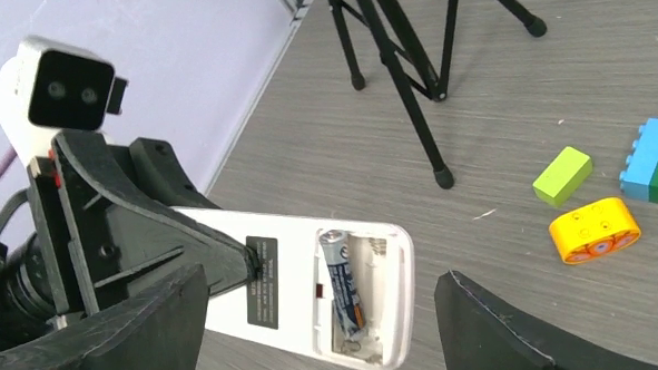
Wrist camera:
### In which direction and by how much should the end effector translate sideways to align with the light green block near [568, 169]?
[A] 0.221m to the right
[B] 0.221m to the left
[A]

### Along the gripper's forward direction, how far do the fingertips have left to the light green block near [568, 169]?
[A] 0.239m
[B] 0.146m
[A]

